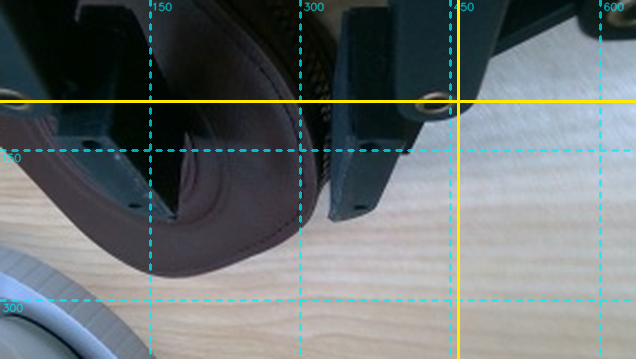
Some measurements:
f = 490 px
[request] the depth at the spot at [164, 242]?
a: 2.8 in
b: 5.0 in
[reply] b
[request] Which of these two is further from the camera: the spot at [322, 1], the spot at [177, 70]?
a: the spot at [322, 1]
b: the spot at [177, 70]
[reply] a
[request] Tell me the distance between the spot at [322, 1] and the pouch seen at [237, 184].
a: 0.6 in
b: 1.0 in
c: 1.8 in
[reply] c
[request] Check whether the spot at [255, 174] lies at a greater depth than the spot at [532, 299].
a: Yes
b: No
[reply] b
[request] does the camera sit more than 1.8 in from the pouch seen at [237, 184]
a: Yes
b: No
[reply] a
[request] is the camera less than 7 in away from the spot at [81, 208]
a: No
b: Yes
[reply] b
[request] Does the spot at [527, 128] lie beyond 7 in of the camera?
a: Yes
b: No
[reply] b
